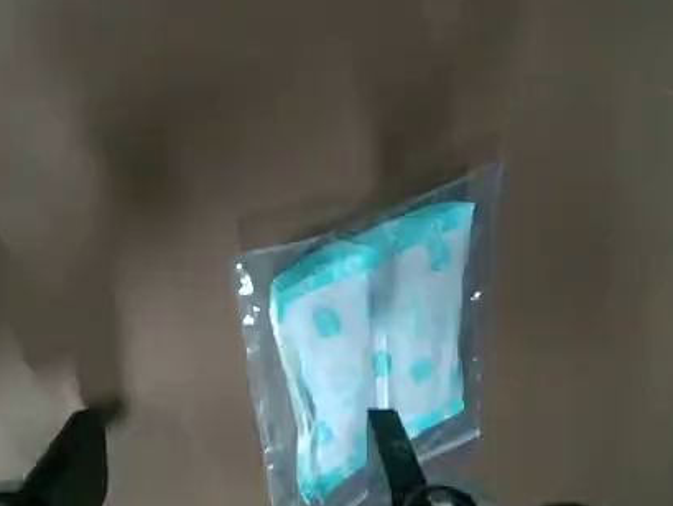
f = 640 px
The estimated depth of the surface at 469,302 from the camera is 22.0 cm.
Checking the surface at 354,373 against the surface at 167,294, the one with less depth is the surface at 167,294.
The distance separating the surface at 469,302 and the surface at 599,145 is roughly 7.0 cm.
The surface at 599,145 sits 22.4 cm from the camera.
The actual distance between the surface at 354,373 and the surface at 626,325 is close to 14.4 cm.
